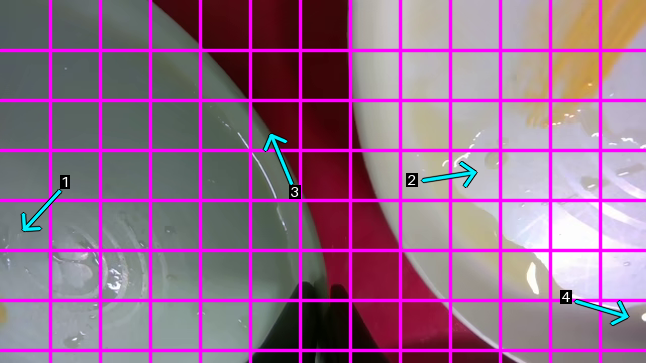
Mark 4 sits 101 mm from the camera.
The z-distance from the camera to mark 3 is 95 mm.
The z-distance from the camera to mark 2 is 90 mm.
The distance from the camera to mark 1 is 108 mm.
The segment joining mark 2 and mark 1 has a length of 143 mm.
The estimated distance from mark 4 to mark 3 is 123 mm.
